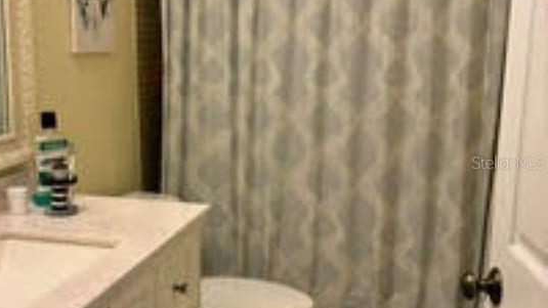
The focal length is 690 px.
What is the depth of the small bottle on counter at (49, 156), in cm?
185.4
